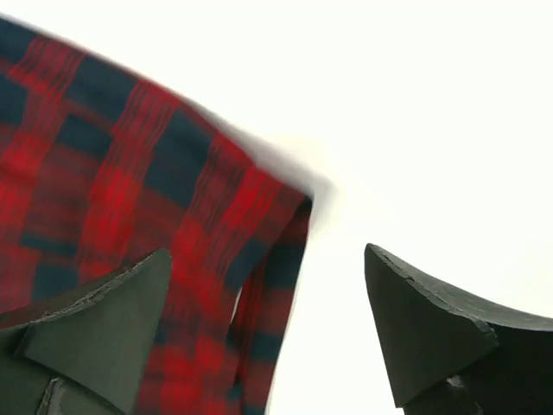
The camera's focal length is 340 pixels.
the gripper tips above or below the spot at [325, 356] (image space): Above.
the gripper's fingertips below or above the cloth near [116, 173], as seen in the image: Below.
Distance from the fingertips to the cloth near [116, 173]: 181 millimeters.
